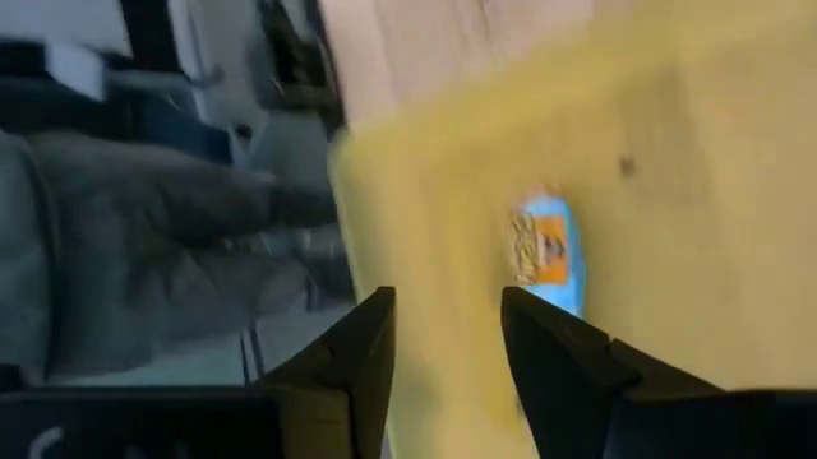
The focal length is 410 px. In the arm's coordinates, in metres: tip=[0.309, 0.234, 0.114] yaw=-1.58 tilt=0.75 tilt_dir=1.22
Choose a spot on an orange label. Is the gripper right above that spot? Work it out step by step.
Orange label: at (549, 223)
Spot straight below the gripper: (578, 253)
Offset right in the picture ≈ -0.012 m
Offset up in the picture ≈ 0.012 m
Picture right, in the arm's axes = (cos(yaw), sin(yaw)) = (cos(-1.58), sin(-1.58)) = (-0.009, -1.000)
Picture up, in the arm's axes = (-sin(yaw), cos(yaw)) = (1.000, -0.009)
Move = offset right × picture right + offset up × picture up = -0.012 × (-0.009, -1.000) + 0.012 × (1.000, -0.009) = (0.012, 0.012) m
New position = tip + move = (0.309, 0.234) + (0.012, 0.012) = (0.321, 0.246) m
Distance to move = √(0.012² + 0.012²) = 0.017 m
Lined up (within 0.02 m)? 0.017 < 0.02, so yes
